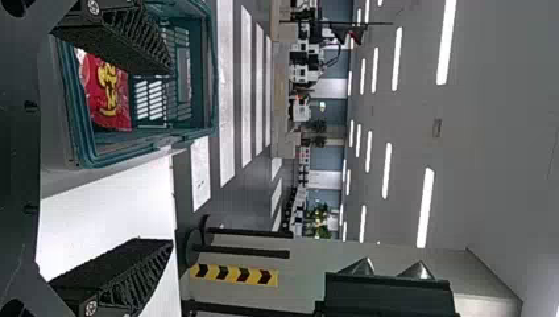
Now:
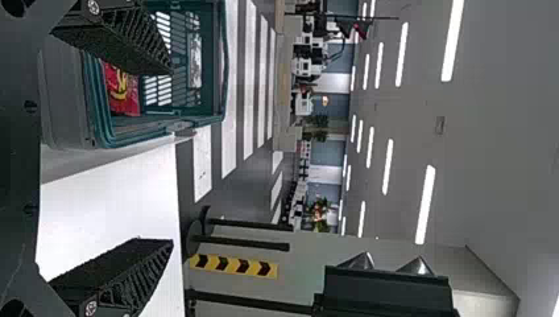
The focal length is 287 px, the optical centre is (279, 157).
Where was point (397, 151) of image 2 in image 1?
[396, 154]
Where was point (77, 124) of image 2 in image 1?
[60, 146]
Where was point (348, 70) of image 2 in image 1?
[345, 75]
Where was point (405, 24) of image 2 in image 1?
[399, 29]
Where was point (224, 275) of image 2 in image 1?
[224, 284]
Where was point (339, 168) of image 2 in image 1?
[339, 173]
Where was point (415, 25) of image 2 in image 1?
[410, 30]
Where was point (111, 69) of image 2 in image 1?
[99, 86]
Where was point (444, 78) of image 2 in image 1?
[440, 81]
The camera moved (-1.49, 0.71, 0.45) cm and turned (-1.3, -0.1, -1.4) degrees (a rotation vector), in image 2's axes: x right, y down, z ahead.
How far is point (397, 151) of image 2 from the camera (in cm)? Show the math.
Match in image 1: (396, 154)
Lens distortion: small
Corrected for the turn = (396, 154) rotated by (1.3, 0.1, 1.4) degrees = (397, 150)
Shift in y = 150 - 151 = -1 px, too small to triangulate
Depth ~ 576.6 cm
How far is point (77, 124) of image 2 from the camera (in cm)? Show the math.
Match in image 1: (60, 146)
Lens distortion: small
Corrected for the turn = (60, 146) rotated by (1.3, 0.1, 1.4) degrees = (61, 134)
Shift in x = 61 - 77 = -16 px
Pixels from centre = 61 - 279 = -218 px
Depth = (focal length * move right - pixels from centre * move ahead) / shift = (287 * (-1.49) - (-218) * 0.45) / (-16) = (-427.63 - (-98.1)) / (-16) = -329.53 / (-16) = 20.6 cm
